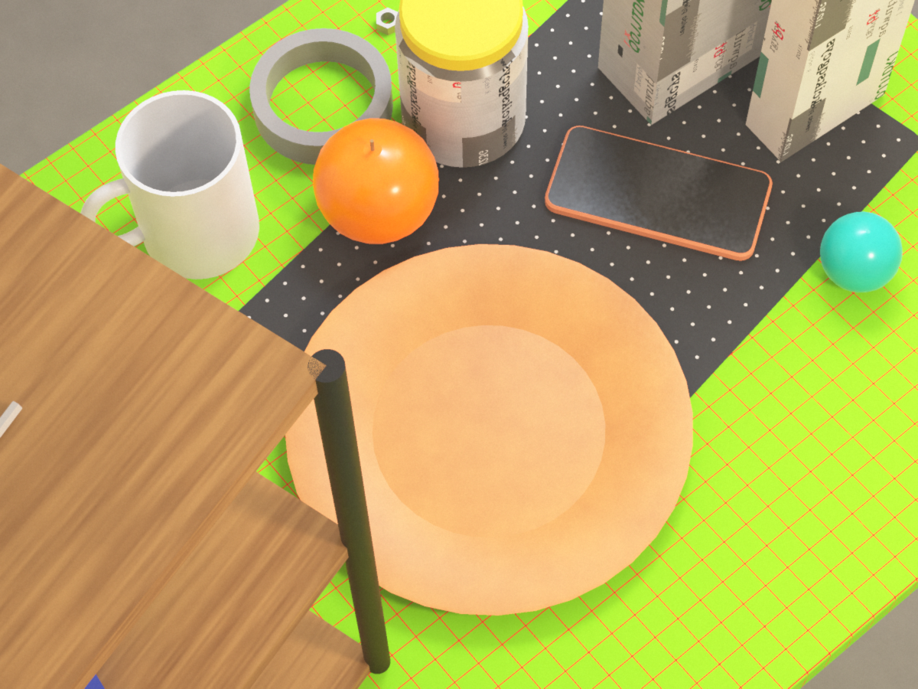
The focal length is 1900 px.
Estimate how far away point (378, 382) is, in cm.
122.8
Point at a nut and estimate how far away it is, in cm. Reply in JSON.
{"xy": [386, 16], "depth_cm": 136.4}
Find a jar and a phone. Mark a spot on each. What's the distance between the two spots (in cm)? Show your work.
Jar: pixel (463, 76), depth ≈ 121.0 cm
Phone: pixel (659, 192), depth ≈ 128.7 cm
Gap across the image ≈ 14.9 cm
Depth gap = 128.7 - 121.0 = 7.7 cm
Distance = √(gap across the image² + depth gap²) = √(14.9² + 7.7²) = 16.8 cm
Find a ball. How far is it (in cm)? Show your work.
Position in the image: (861, 252)
Edges: (820, 252), (902, 252)
Span in the image = 902 - 820 = 82 px
Physical span ≈ 5.2 cm
Depth = focal length · physical span / span in the image = 1900 · 5.2 / 82 = 120.5 cm
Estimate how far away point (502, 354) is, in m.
1.24
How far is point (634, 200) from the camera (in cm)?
128.4
